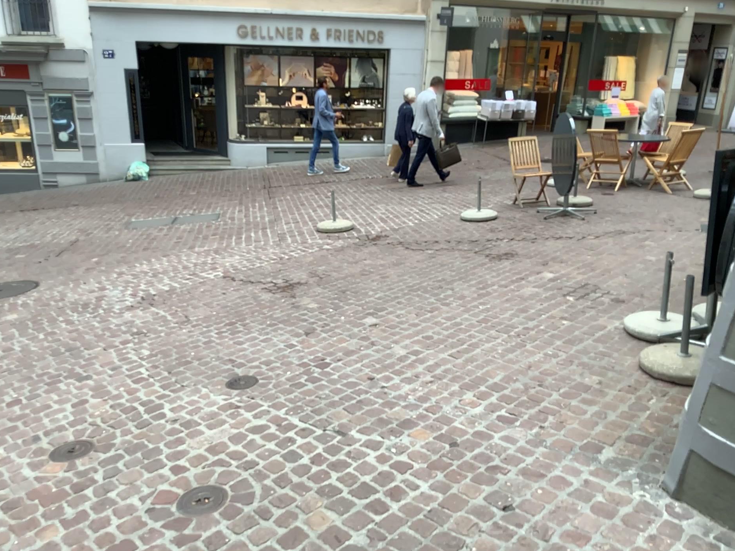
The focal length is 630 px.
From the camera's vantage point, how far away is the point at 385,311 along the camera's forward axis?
4654 millimetres

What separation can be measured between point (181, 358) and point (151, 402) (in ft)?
1.99

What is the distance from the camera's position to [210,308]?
16.3 feet

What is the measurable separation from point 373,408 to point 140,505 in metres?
1.19

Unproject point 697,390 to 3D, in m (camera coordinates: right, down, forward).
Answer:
(1.19, 0.42, 2.26)

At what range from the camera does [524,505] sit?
2.37m

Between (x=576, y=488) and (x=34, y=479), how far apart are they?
232 cm

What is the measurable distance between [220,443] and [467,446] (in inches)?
45.6

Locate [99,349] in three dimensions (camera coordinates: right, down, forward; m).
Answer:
(-1.85, 0.51, 4.28)

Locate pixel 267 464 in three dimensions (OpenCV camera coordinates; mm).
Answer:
(-444, 837, 2764)

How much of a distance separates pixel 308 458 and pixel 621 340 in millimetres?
2188

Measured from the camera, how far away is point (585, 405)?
3.12 metres

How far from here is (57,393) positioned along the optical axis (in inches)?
143

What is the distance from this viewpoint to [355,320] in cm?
450

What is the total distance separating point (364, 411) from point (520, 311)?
1.80 meters

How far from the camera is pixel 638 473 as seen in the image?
100 inches

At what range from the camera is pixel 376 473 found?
8.68 ft

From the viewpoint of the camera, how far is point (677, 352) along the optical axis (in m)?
3.46
